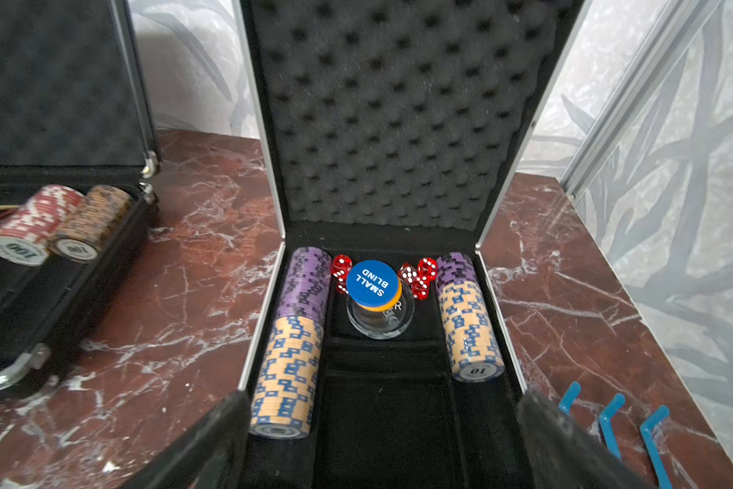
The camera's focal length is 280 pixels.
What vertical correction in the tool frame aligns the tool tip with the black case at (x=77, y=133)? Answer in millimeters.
Up 57 mm
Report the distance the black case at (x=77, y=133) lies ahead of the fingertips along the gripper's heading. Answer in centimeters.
~25.8 cm
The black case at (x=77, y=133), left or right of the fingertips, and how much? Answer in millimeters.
Left 340 mm
